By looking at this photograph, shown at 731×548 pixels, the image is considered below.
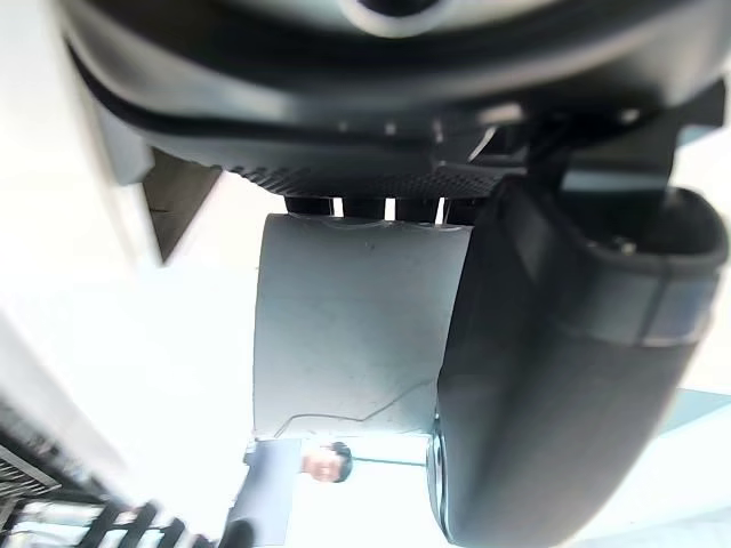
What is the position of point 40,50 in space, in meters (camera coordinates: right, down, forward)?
(-0.121, -0.086, 0.116)

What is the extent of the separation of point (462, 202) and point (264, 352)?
75 mm

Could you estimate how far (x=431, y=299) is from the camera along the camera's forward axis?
0.097 metres

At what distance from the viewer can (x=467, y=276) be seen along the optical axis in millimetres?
70

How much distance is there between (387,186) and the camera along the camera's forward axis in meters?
0.084

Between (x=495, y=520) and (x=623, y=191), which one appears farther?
(x=495, y=520)

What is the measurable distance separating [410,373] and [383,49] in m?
0.077

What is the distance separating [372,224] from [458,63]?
0.223 feet

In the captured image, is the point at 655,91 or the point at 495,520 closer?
the point at 655,91

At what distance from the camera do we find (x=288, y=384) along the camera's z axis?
0.318 feet

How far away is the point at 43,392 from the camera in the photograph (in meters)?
0.178

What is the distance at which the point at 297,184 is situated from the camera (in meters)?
0.083

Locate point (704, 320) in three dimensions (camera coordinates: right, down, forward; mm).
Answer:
(42, 4, 44)

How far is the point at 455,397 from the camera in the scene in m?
0.075

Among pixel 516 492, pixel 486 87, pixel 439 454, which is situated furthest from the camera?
pixel 439 454

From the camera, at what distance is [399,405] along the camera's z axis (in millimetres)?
98

